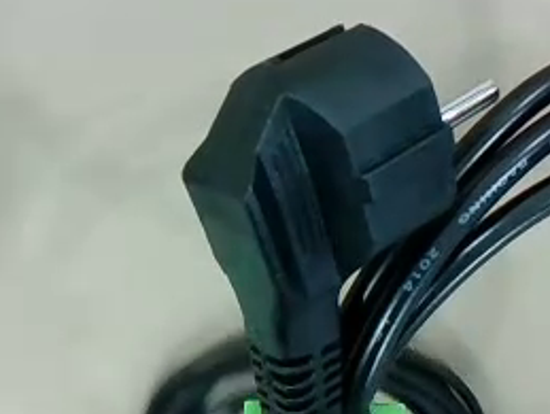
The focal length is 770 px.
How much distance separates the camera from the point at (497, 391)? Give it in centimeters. 29.1cm
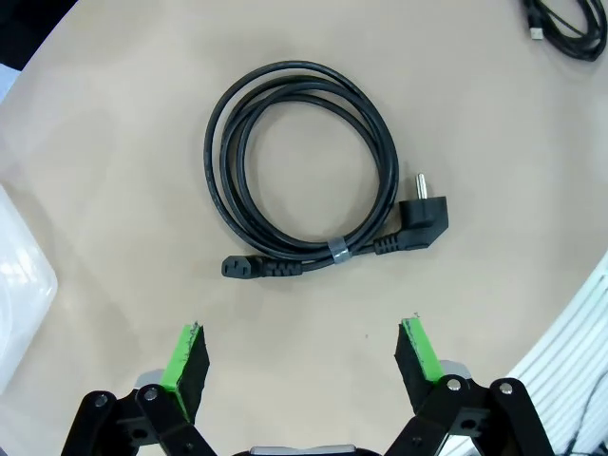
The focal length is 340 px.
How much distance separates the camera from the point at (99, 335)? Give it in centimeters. 28.6cm
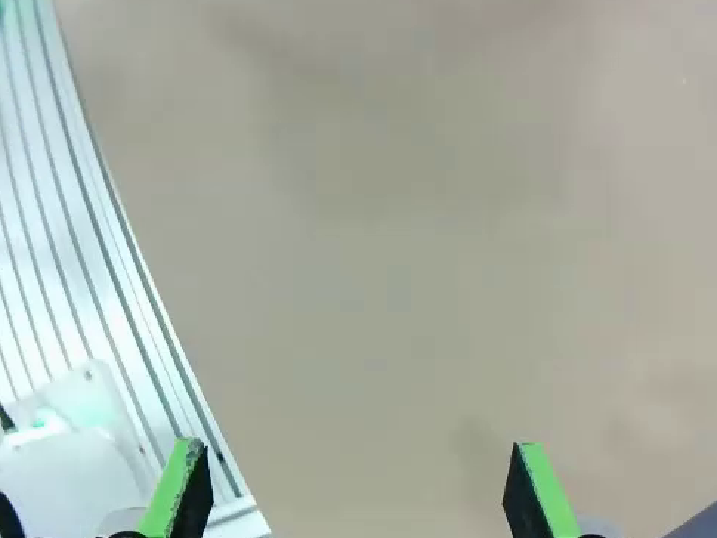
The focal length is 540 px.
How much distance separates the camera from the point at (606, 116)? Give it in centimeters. 30.8cm
